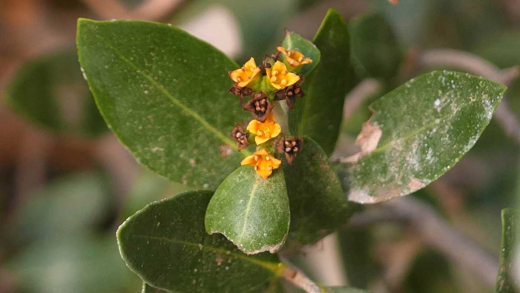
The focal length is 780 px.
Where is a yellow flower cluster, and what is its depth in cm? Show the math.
Pixel: (264, 105)
Opposite edges: (255, 170), (277, 47)
Size in pixels = √((277 − 255)² + (170 − 47)²) = 125 px
Physical size ≈ 2.9 cm
Distance = focal length × physical size / size in pixels = 780 × 2.9 / 125 = 18.1 cm
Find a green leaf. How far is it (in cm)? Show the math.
Pixel: (164, 97)
Opposite edges: (83, 18), (231, 170)
Size in pixels = √((231 − 83)² + (170 − 18)²) = 212 px
Physical size ≈ 5.2 cm
Distance = focal length × physical size / size in pixels = 780 × 5.2 / 212 = 19.1 cm
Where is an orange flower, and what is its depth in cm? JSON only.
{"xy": [262, 162], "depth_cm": 17.5}
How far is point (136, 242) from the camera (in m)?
0.173
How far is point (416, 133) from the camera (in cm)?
18.7
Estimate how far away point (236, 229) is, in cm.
17.4
